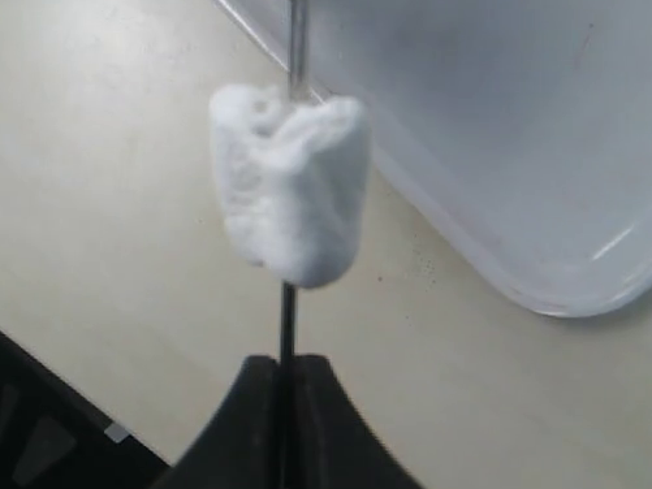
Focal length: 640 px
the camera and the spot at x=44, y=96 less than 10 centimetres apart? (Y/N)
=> N.
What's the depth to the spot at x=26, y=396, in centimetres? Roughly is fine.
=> Around 31 centimetres.
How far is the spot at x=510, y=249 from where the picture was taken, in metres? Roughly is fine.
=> Around 0.23 metres.
